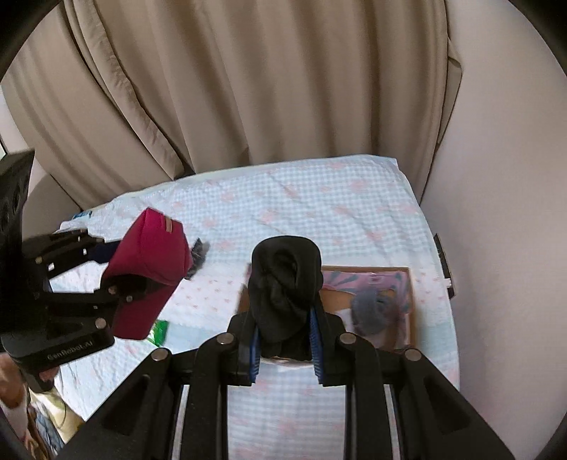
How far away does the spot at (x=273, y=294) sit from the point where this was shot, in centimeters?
Maybe 9.6cm.
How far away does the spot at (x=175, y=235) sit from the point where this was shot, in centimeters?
Maybe 13.4cm.
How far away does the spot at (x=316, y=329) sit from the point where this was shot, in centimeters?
Maybe 8.4cm.
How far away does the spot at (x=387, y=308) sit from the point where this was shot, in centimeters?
Maybe 34.8cm.
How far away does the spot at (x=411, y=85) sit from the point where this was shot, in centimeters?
Maybe 48.7cm.
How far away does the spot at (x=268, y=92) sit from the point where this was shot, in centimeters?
Maybe 59.5cm.
